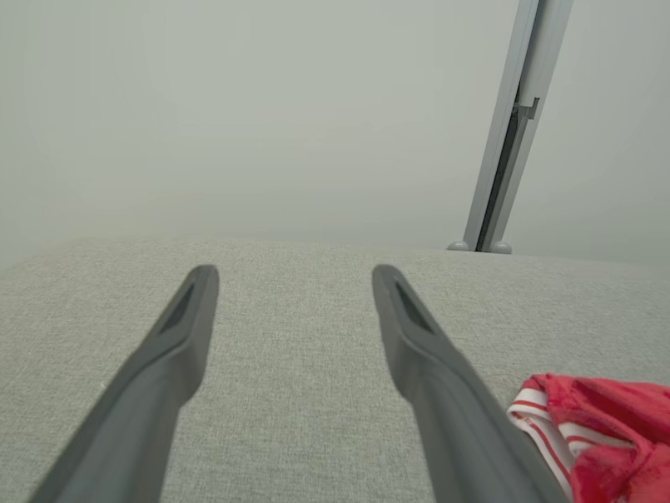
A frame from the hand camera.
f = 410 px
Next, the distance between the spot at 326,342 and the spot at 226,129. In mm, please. That's roughly 514 millimetres.
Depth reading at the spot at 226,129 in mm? The spot at 226,129 sits about 692 millimetres away.
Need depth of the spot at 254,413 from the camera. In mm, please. Close to 239 millimetres.
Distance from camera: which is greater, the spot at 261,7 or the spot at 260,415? That's the spot at 261,7.
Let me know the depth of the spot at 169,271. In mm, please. Roughly 388 millimetres from the viewpoint.
